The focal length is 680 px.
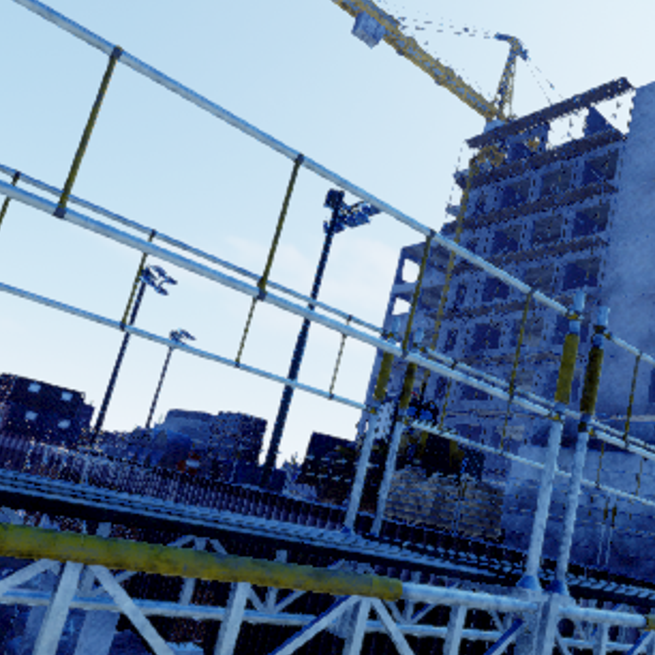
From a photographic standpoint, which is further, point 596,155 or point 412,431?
point 596,155

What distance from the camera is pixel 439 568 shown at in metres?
2.71

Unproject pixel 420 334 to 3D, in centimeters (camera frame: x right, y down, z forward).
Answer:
(64, 6, 452)

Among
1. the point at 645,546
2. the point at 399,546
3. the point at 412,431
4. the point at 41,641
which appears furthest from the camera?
the point at 412,431

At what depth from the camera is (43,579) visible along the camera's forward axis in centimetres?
2209

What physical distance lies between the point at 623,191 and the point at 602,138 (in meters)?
4.56

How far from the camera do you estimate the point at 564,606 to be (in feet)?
9.76

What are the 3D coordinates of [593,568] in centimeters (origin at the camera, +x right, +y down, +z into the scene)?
(485, 439, 1161)

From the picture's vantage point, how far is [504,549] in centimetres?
1331

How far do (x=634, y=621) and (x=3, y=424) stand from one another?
69046 millimetres

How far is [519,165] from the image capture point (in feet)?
174

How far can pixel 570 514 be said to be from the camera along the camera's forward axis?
9.99 feet

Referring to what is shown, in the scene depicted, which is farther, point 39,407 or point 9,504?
point 39,407

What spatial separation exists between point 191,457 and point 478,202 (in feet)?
124

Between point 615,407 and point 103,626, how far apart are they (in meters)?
31.5

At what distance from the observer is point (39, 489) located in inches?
92.4

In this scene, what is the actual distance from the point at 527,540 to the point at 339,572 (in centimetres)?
1245

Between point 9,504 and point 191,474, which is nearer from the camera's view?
point 9,504

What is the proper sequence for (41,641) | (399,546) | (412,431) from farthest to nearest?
1. (412,431)
2. (399,546)
3. (41,641)

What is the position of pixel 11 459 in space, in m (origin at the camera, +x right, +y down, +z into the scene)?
(-26.38, 11.56, 63.08)

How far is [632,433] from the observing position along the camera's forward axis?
13.0m

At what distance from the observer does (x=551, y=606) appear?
9.33 feet

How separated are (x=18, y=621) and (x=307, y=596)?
41.6 ft
